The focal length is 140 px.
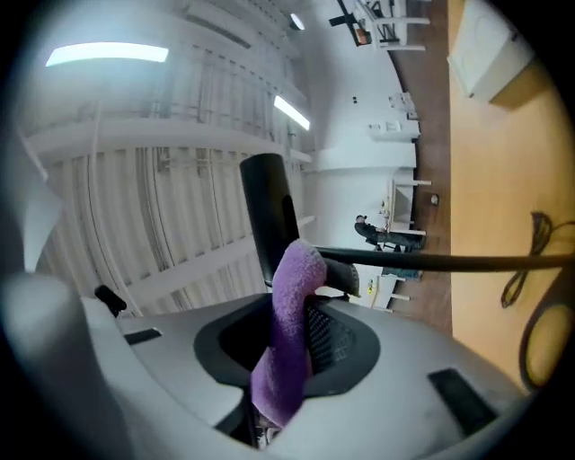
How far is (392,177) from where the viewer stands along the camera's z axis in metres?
2.65

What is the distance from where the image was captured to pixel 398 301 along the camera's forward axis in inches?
104.33

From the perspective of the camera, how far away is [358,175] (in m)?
3.10

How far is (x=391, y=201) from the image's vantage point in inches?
84.68

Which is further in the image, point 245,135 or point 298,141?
point 298,141

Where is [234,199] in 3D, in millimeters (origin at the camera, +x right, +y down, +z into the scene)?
(-868, -430, 2109)

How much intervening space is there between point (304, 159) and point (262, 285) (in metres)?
3.13

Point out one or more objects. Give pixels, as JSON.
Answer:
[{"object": "cloth", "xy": [289, 333]}]

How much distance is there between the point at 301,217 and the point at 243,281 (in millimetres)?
2387

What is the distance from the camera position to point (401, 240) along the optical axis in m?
2.19

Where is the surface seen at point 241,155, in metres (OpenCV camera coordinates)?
(-0.786, -1.186, 2.062)

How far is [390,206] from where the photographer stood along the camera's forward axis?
2.21m

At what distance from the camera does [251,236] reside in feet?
7.83

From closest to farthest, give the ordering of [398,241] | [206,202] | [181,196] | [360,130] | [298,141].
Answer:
[181,196] → [206,202] → [398,241] → [360,130] → [298,141]

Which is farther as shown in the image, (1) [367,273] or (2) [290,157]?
(1) [367,273]

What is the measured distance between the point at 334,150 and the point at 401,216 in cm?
238.4

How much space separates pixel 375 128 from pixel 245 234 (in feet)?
11.58

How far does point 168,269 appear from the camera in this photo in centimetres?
130.1
